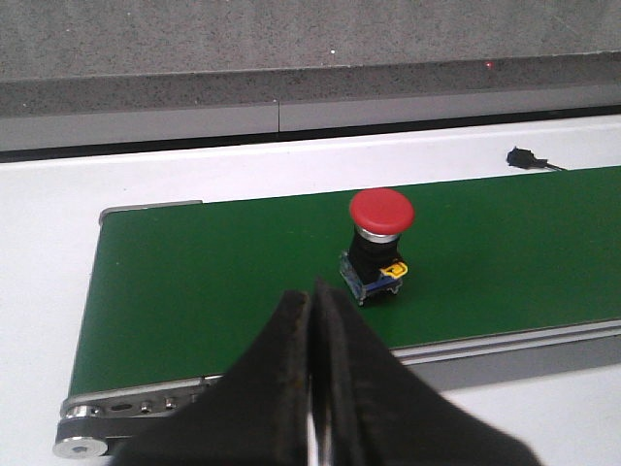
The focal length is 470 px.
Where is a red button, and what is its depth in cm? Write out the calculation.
Location: (382, 211)
Endpoints: (349, 211), (413, 211)
Apparent size = 413 - 349 = 64 px
Real size ≈ 3.7 cm
Distance from the camera = focal length · real size / apparent size = 470 · 3.7 / 64 = 27.2 cm
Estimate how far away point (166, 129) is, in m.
0.54
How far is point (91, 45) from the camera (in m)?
0.51
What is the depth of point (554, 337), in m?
0.32
